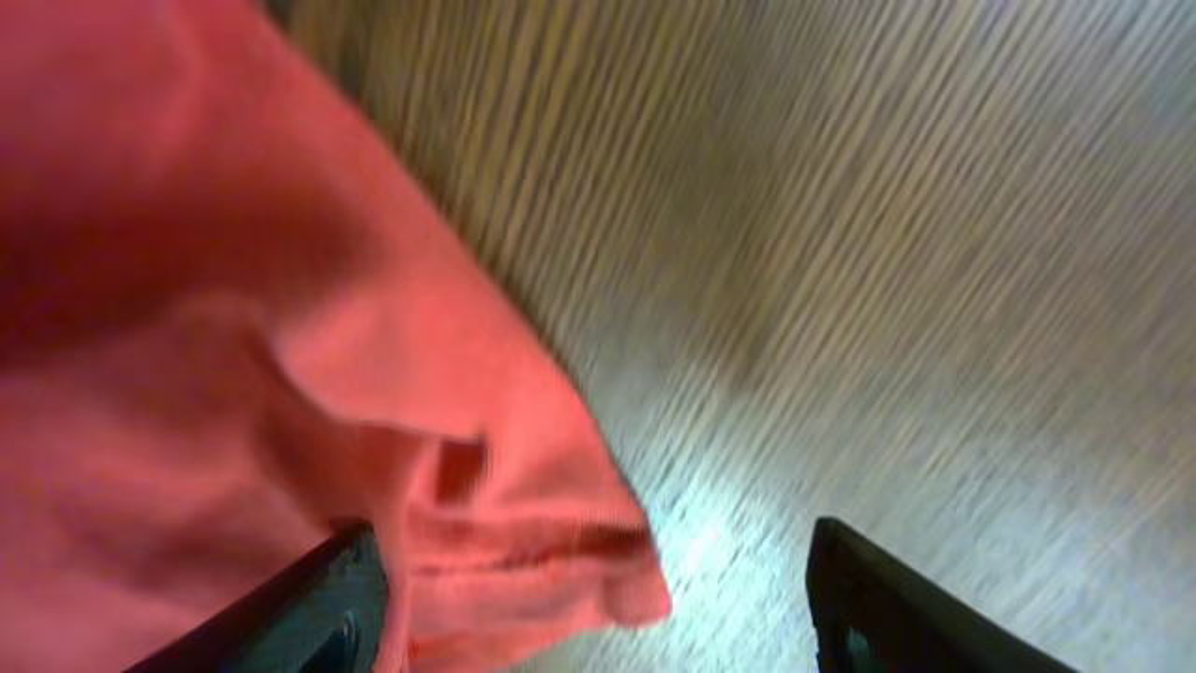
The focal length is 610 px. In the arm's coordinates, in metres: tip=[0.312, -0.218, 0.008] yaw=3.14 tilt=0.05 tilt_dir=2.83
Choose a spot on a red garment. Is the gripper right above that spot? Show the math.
Red garment: at (275, 367)
Where the gripper would land: (590, 477)
Offset right in the picture ≈ -0.050 m
Offset up in the picture ≈ 0.025 m
Picture right, in the arm's axes = (cos(yaw), sin(yaw)) = (cos(3.14), sin(3.14)) = (-1.000, 0.002)
Picture up, in the arm's axes = (-sin(yaw), cos(yaw)) = (-0.002, -1.000)
Move = offset right · picture right + offset up · picture up = -0.050 · (-1.000, 0.002) + 0.025 · (-0.002, -1.000) = (0.050, -0.025) m
Target = tip + move = (0.312, -0.218) + (0.050, -0.025) = (0.362, -0.243) m
Length of the move = √(0.050² + (-0.025)²) = 0.056 m
Lined up (within 0.02 m)? 0.056 ≥ 0.02, so no
